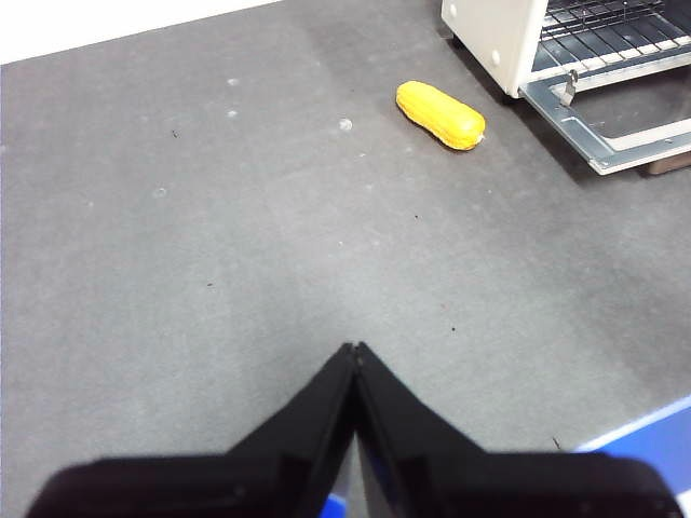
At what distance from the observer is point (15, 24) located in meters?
0.696

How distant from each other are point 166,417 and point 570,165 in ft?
1.535

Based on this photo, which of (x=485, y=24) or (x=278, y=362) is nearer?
(x=278, y=362)

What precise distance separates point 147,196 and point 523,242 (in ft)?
1.315

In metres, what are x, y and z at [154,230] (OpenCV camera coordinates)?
(-0.207, -0.031, 0.513)

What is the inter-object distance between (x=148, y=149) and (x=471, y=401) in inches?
18.42

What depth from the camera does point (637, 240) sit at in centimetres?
46.9

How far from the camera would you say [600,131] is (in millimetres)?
559

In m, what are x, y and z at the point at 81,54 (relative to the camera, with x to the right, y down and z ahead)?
(-0.407, -0.307, 0.736)

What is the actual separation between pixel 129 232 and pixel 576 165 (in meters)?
0.481

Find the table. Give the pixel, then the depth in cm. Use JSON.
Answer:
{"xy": [162, 270], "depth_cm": 48.0}

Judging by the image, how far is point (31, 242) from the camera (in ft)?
1.680

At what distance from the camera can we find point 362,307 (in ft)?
1.448

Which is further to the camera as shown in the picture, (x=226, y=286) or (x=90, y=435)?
(x=226, y=286)

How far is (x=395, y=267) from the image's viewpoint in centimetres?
46.7

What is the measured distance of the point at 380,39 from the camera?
71.4cm

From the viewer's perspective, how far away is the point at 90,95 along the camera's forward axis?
670mm

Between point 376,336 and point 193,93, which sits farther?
point 193,93
